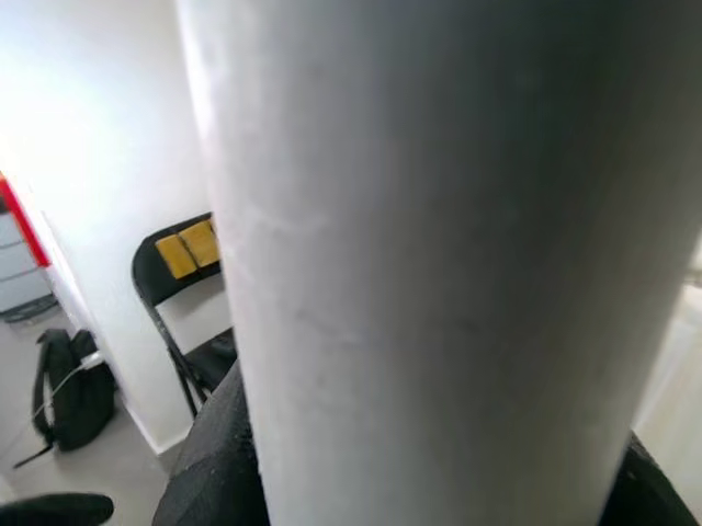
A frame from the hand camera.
The leg near (438, 251) lies at roughly 5 centimeters from the camera.
Looking through the camera, the surface at (323, 294) is about 5 centimeters away.
From the lens, the surface at (56, 240) is about 97 centimeters away.
The surface at (238, 61) appears at a camera distance of 5 centimeters.
